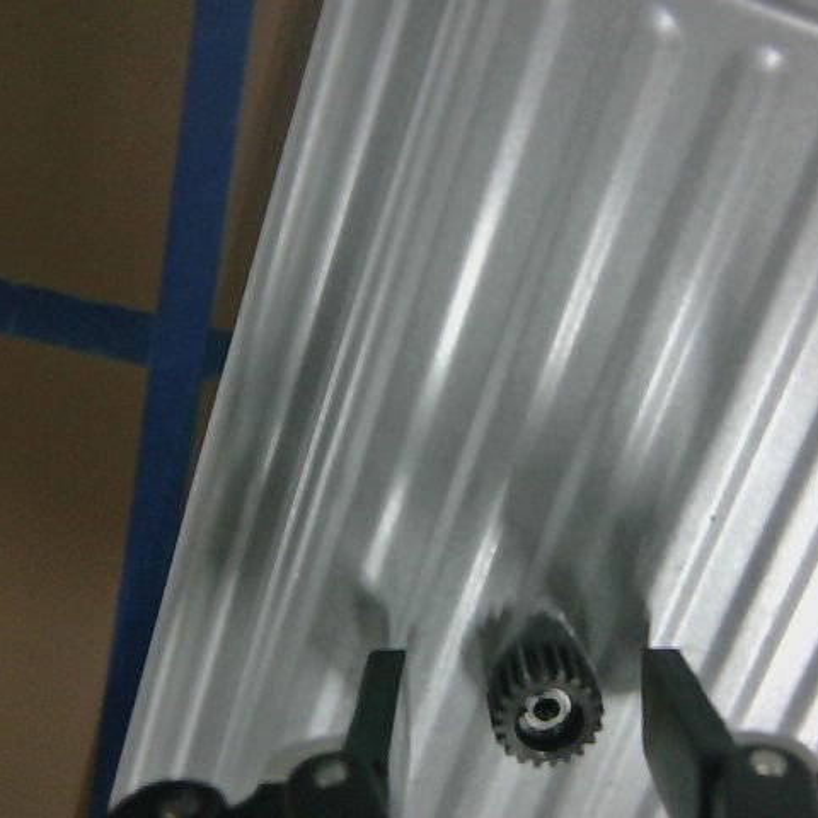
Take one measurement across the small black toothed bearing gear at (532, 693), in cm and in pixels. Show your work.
Actual size ≈ 2.0 cm
Opposite edges: (490, 708), (592, 674)
Apparent size = √((592 − 490)² + (708 − 674)²) = 108 px
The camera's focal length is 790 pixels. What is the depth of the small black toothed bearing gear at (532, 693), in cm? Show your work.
Depth = focal length × actual size ÷ apparent size = 790 × 2.0 ÷ 108 = 14.6 cm
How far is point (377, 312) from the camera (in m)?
0.144
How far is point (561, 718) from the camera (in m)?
0.152
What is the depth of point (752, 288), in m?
0.143
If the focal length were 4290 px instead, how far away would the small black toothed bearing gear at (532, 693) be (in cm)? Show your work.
Depth = focal length × actual size ÷ apparent size = 4290 × 2.0 ÷ 108 = 79.4 cm
